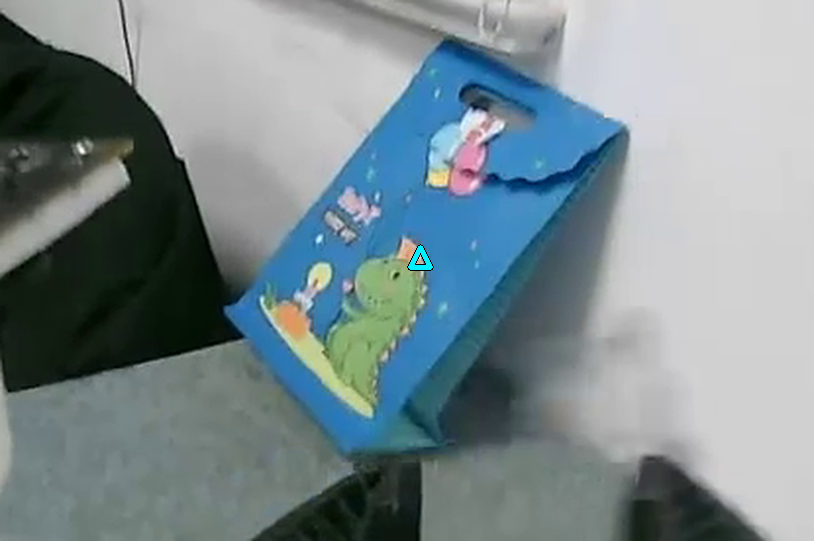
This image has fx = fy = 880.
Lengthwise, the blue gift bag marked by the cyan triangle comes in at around 0.279 metres.
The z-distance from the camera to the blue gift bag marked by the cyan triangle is 0.599 metres.
